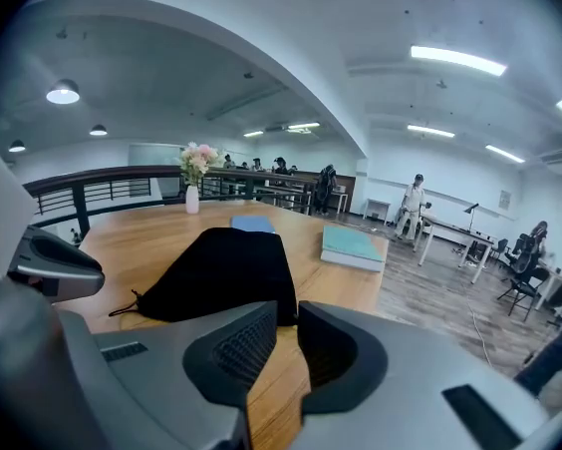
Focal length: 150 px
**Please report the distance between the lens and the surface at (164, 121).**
about 3.46m

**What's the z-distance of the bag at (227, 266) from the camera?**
about 0.28m

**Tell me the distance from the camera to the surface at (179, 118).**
about 3.76m

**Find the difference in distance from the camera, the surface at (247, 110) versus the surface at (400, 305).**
about 2.88m

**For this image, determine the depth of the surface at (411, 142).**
about 3.18m

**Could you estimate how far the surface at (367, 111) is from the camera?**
about 3.02m

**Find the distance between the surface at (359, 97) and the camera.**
about 2.55m

